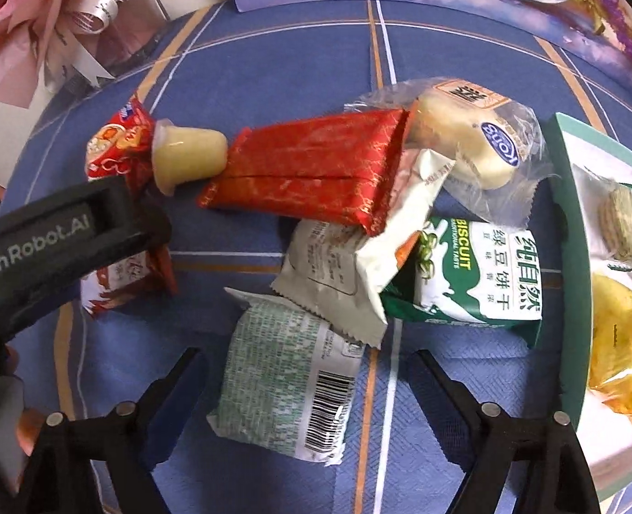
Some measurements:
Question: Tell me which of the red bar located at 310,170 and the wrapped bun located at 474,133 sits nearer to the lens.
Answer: The wrapped bun.

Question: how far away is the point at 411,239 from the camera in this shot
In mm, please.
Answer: 96 mm.

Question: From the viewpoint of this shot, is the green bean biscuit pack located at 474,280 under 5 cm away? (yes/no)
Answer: No.

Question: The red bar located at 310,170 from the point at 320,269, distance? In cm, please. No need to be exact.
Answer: 4 cm.

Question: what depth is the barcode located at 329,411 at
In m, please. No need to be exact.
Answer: 0.09 m.

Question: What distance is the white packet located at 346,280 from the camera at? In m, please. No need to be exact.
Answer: 0.10 m.

